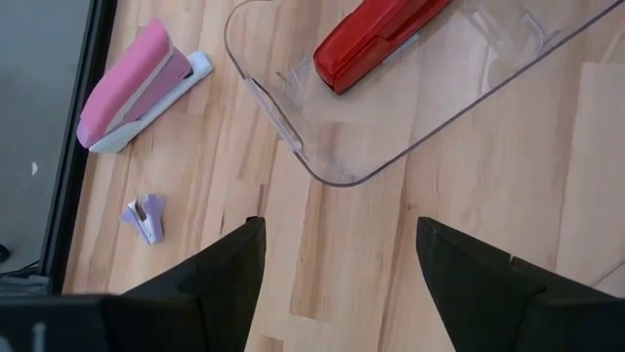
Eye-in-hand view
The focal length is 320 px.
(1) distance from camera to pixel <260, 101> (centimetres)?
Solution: 35.0 cm
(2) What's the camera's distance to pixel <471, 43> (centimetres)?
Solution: 30.5 cm
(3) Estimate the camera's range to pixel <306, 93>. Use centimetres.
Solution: 33.9 cm
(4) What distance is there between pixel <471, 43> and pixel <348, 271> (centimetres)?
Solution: 25.3 cm
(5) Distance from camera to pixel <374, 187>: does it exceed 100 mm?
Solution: yes
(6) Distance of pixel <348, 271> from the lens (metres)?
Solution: 0.314 m
